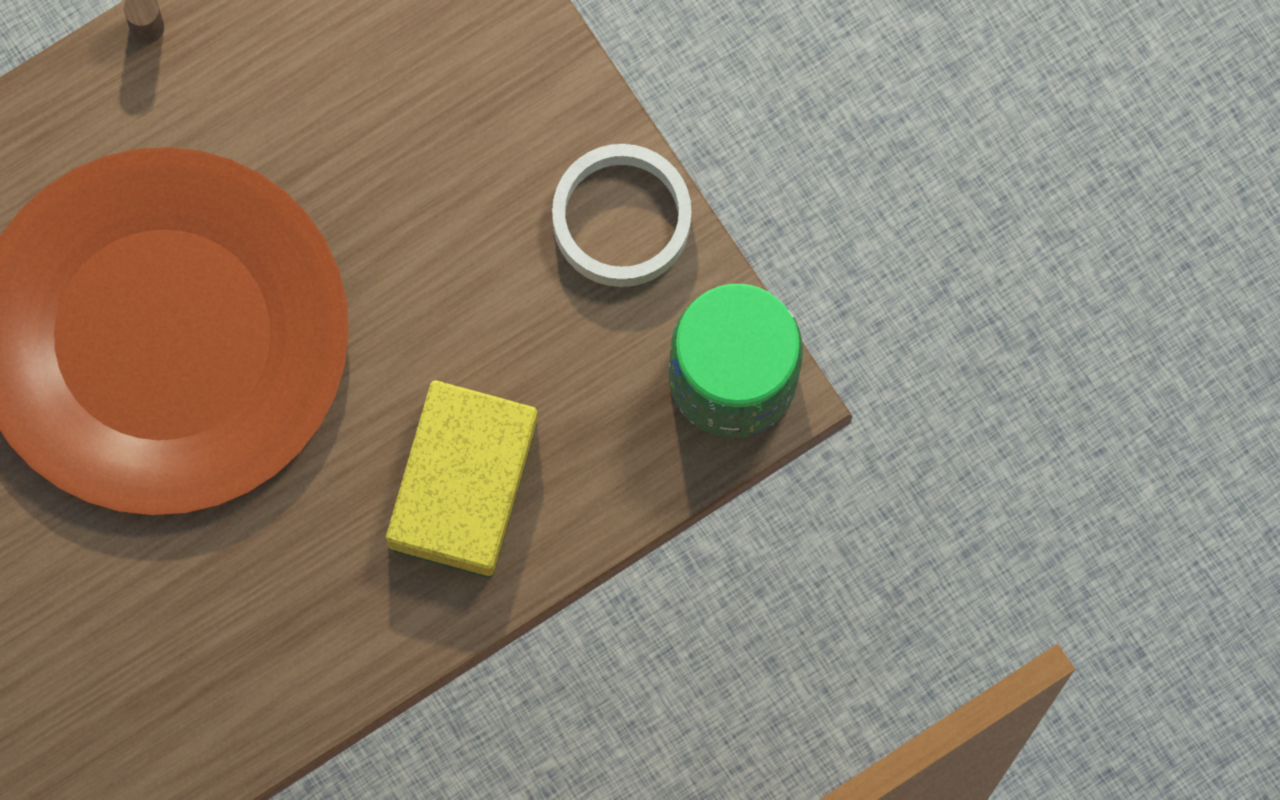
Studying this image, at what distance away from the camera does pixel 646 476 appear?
321.1cm

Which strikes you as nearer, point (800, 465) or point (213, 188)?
point (213, 188)

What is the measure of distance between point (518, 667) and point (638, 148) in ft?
2.93

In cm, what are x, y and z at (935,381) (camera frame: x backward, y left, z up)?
(-408.4, -24.9, 1.6)

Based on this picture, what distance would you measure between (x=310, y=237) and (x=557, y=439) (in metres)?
0.21

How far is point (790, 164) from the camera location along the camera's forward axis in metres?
4.12

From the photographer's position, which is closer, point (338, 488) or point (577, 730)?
point (338, 488)

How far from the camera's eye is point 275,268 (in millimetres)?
3227

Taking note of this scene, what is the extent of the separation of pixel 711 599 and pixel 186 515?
3.018 feet

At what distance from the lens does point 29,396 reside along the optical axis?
3.20 m

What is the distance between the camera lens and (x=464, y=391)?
3.18 m

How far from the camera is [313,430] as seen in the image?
3.19 m

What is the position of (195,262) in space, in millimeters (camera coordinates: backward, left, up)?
(-3232, 296, 92)

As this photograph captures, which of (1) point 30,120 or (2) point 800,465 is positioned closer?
(1) point 30,120

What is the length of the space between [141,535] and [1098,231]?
118.4cm

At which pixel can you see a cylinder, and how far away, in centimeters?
(144,20), 322.4 centimeters

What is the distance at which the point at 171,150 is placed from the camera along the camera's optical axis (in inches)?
127.25

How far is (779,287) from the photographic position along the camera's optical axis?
409.9cm
